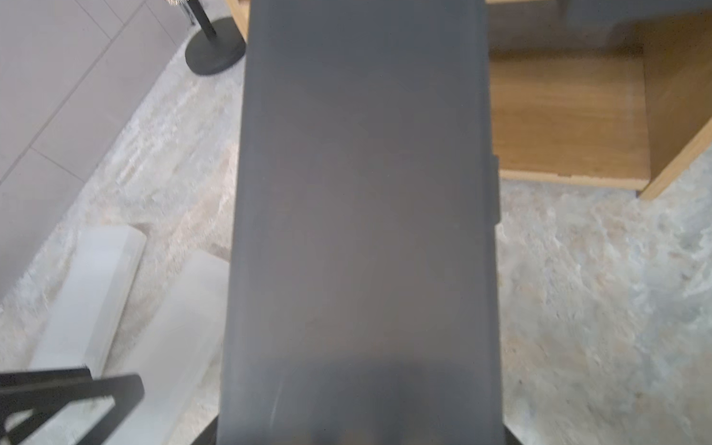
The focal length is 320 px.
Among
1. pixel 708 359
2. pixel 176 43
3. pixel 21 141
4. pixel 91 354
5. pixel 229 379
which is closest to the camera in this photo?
pixel 229 379

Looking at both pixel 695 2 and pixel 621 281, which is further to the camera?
pixel 621 281

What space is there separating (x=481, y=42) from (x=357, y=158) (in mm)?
46

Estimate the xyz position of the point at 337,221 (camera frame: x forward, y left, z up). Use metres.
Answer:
(0.081, 0.005, 0.000)

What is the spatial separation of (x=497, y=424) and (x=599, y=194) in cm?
29.3

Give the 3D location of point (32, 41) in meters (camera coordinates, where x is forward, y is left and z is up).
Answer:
(0.484, 0.474, 0.247)

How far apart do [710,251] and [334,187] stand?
1.068 ft

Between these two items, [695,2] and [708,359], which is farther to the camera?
[708,359]

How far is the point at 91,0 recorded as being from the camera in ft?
1.766

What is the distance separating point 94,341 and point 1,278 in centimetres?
28.8

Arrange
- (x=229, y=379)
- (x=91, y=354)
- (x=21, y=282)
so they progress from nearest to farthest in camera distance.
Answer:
(x=229, y=379)
(x=91, y=354)
(x=21, y=282)

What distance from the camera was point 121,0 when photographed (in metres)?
0.575

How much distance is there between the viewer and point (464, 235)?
78 millimetres

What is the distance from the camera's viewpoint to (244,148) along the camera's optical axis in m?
0.087

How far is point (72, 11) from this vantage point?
1.703ft

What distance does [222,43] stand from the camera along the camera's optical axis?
0.535 m

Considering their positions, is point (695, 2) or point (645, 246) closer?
point (695, 2)

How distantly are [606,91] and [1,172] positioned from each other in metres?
0.766

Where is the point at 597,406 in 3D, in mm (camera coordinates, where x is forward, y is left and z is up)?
(222, -172, -122)

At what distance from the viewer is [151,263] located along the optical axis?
0.390m

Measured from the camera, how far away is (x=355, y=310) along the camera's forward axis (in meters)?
0.076

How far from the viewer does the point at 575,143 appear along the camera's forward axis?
28.8 centimetres

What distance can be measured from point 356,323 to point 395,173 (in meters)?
0.036
